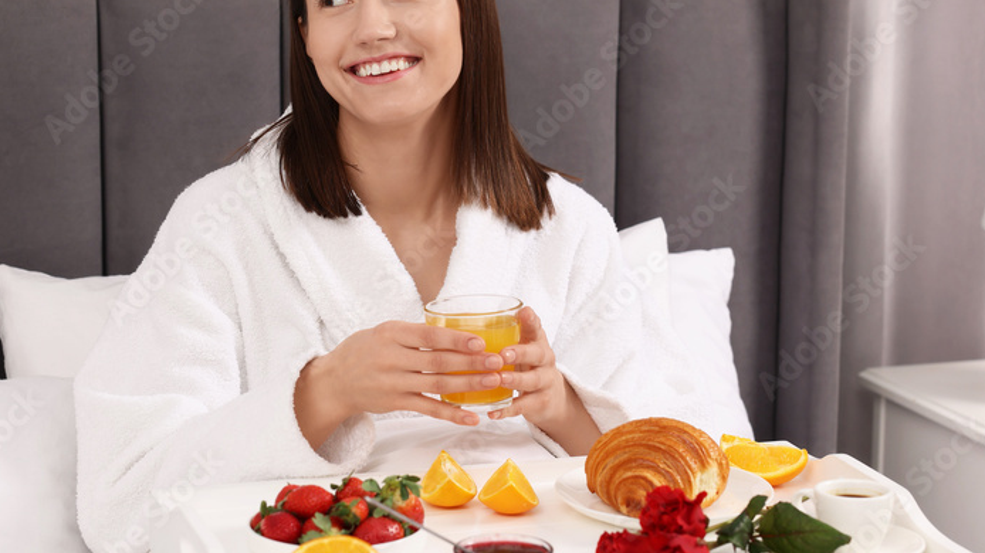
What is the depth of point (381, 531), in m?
1.274
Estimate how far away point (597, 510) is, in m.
1.450
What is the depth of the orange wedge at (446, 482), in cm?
143.2
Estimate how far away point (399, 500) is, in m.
1.339
